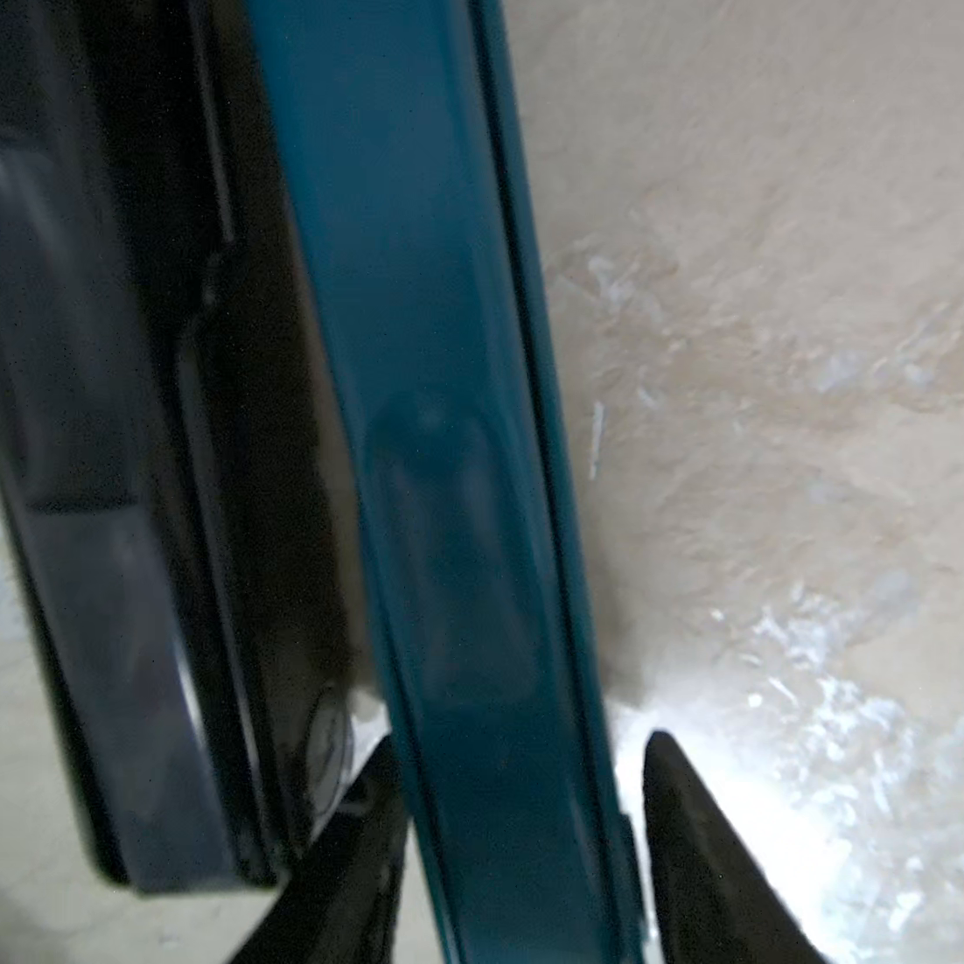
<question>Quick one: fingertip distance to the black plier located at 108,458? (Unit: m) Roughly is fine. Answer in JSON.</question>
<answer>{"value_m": 0.07}</answer>
